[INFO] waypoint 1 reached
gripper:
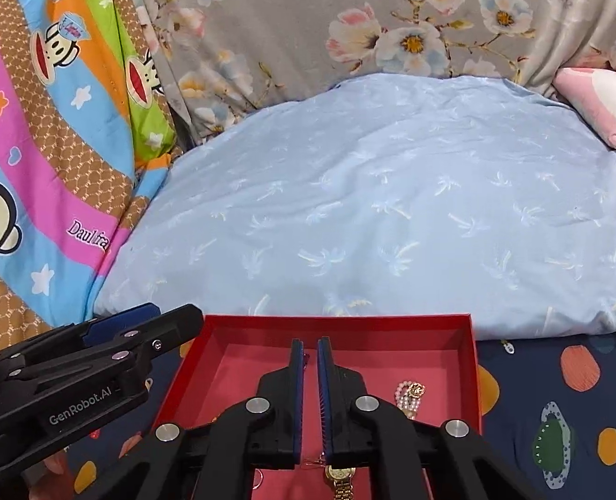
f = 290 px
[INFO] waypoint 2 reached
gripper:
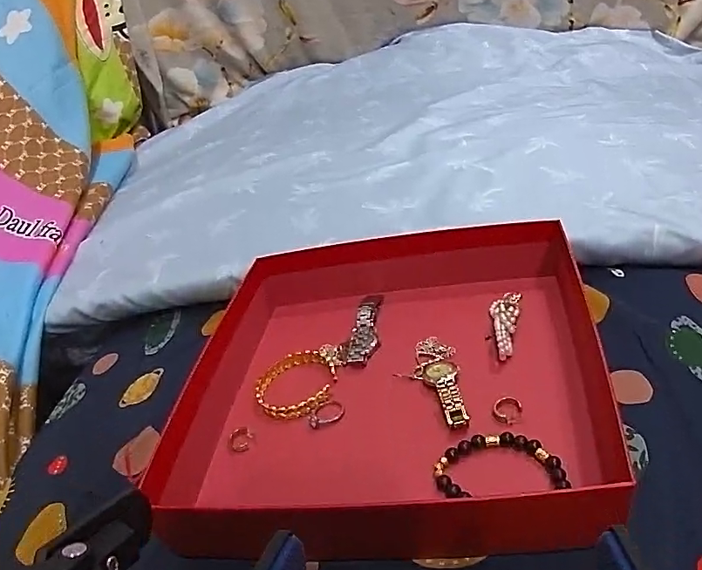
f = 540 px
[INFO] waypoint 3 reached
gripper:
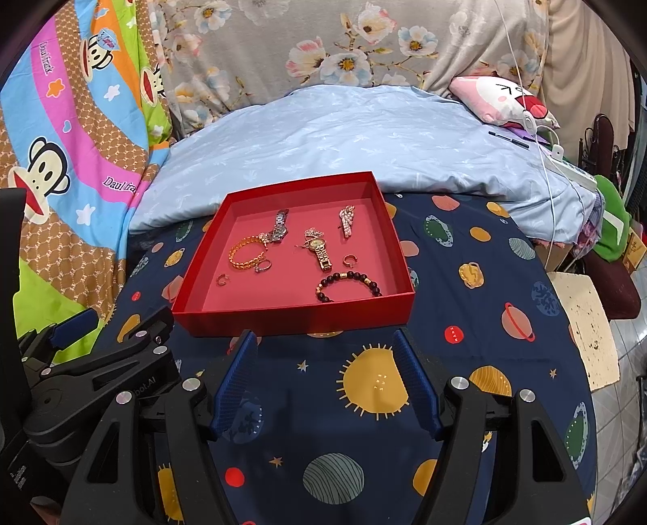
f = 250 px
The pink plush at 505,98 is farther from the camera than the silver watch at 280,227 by 18.0 centimetres.
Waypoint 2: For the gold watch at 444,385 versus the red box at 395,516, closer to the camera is the red box.
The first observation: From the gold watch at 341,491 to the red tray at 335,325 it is 13.4 centimetres.
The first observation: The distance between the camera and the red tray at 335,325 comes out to 23.1 centimetres.
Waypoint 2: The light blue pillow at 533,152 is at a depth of 55.1 centimetres.
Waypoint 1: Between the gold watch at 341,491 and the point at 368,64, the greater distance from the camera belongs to the point at 368,64.
